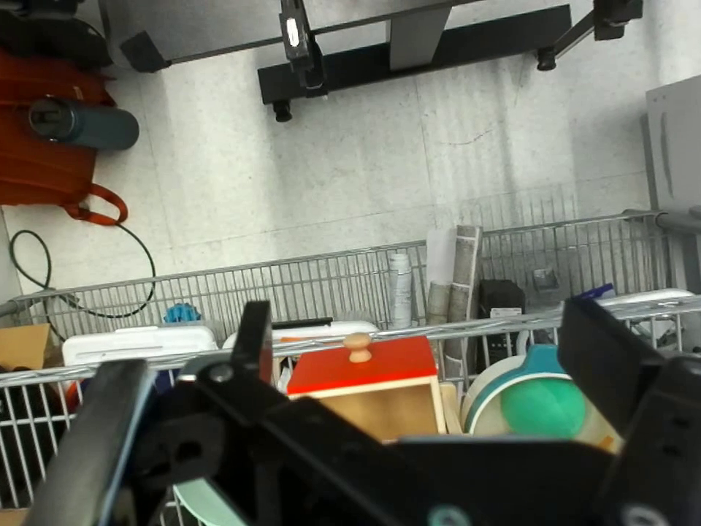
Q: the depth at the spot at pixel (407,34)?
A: Somewhere near 0.781 meters.
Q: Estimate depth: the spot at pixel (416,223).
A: The spot at pixel (416,223) sits about 1.191 meters away.
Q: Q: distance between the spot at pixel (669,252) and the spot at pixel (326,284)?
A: Straight line: 0.683 meters.
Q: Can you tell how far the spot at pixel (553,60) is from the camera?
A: About 1.075 meters from the camera.
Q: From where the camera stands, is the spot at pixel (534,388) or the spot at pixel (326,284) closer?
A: The spot at pixel (534,388) is closer to the camera.
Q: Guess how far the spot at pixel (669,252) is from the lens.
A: Around 1.089 meters.
